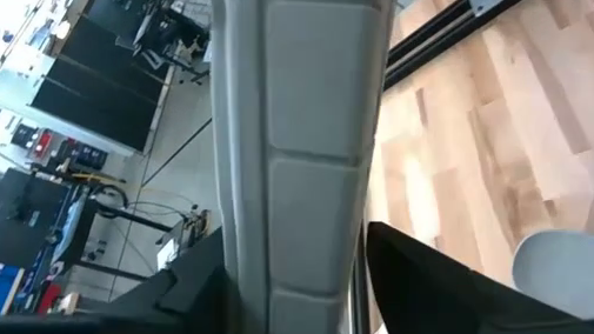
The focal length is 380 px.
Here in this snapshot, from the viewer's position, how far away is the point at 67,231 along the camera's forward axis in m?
2.750

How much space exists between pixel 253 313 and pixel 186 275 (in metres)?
0.016

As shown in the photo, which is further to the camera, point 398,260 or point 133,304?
point 398,260

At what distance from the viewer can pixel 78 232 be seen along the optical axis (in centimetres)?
276.5

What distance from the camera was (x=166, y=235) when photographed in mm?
3516

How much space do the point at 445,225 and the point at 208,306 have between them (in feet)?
1.749

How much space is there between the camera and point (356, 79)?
0.062 meters

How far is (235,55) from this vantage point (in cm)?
6.2

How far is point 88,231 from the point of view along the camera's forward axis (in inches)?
112.69

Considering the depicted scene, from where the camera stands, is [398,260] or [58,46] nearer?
[398,260]

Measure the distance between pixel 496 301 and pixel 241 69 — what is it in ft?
0.186

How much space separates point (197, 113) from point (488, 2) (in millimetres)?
4073

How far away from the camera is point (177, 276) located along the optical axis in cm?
6.9

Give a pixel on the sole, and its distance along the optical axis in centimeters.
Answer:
(297, 167), 6.7 centimeters

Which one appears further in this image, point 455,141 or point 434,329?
point 455,141

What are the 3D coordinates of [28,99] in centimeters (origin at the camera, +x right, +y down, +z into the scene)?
(-295.5, -74.6, 398.3)

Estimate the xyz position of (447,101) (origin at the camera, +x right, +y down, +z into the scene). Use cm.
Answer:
(24.1, -10.5, 63.0)

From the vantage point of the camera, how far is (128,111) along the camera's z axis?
442.2cm
